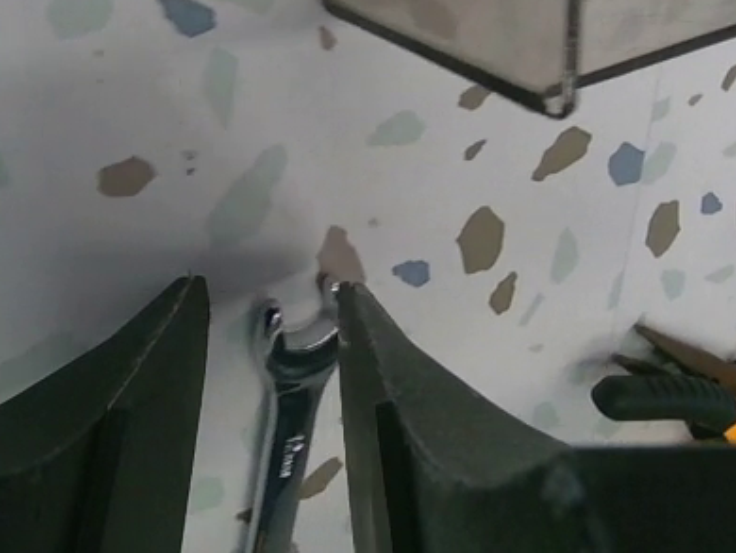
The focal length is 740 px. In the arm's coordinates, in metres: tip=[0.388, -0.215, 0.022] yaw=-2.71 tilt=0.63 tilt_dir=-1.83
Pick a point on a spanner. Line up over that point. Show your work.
Spanner: at (297, 357)
Going straight down, the gripper lands at: (252, 272)
Offset right in the picture ≈ 0.010 m
Offset up in the picture ≈ -0.023 m
Picture right, in the arm's axes = (cos(yaw), sin(yaw)) = (cos(-2.71), sin(-2.71)) = (-0.908, -0.418)
Picture up, in the arm's axes = (-sin(yaw), cos(yaw)) = (0.418, -0.908)
Move = offset right × picture right + offset up × picture up = 0.010 × (-0.908, -0.418) + (-0.023) × (0.418, -0.908) = (-0.019, 0.017) m
Goal = tip + move = (0.388, -0.215) + (-0.019, 0.017) = (0.369, -0.198) m
Distance to move = √((-0.019)² + 0.017²) = 0.025 m
Lined up already (within 0.02 m)? 0.025 ≥ 0.02, so no
